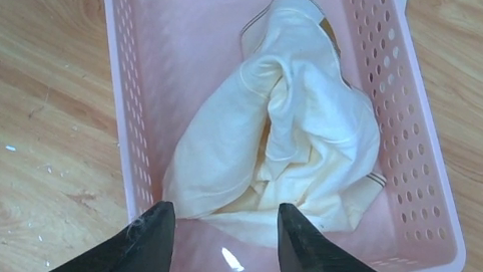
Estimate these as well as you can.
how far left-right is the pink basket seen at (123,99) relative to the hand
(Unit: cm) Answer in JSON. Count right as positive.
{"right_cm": -7.4}
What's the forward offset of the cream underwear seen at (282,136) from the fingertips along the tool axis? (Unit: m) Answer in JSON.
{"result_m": 0.096}
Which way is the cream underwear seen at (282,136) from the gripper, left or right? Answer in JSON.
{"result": "right"}
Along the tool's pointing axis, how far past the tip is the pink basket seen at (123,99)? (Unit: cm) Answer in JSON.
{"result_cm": 13.2}
